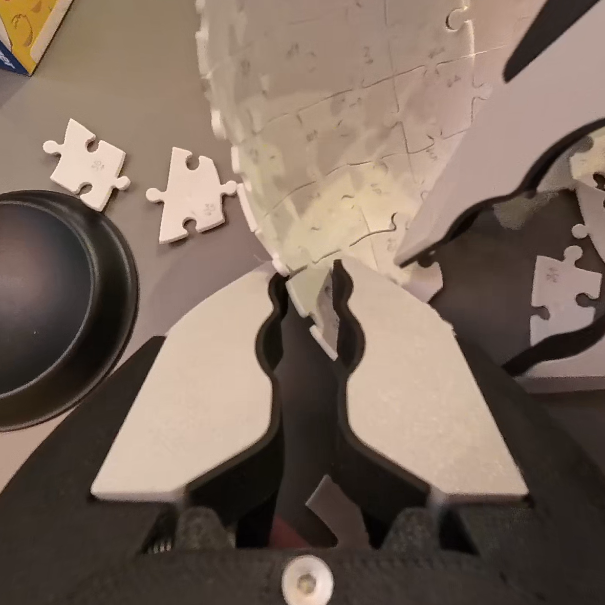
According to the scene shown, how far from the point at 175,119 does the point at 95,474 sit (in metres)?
0.147

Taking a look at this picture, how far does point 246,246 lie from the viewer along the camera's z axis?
156 mm

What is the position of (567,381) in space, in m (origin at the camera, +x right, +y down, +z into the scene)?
(0.072, 0.021, 0.110)

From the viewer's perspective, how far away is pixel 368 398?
0.078 metres

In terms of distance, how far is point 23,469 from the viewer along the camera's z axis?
0.067 m

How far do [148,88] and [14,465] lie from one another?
151 mm

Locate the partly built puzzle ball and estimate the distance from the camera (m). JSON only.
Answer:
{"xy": [340, 19], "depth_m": 0.122}

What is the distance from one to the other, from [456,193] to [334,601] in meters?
0.098

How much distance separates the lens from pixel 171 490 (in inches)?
2.51

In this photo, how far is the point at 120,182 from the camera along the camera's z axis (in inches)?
6.28

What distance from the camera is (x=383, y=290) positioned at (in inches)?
4.30

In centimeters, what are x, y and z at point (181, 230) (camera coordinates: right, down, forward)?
(-4.5, -2.7, 15.4)

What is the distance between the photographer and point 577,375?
106 mm

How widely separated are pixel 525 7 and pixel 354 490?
16.0cm

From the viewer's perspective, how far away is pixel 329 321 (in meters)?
0.129

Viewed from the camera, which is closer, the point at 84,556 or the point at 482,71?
the point at 84,556
